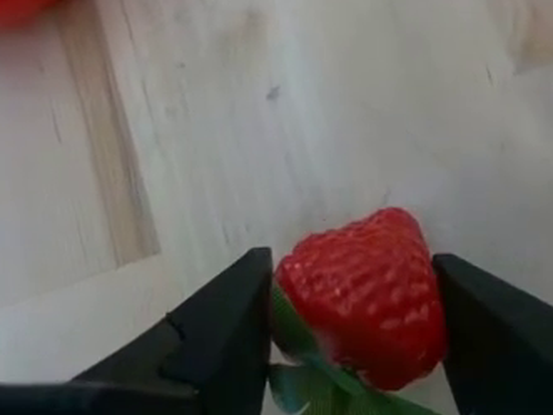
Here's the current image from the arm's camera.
**Question:** need width of the red strawberry
A rough figure will do.
**Answer:** 22 millimetres

**Question:** Could you estimate how far the red strawberry is from the camera? A rough figure will do.
**Answer:** 85 millimetres

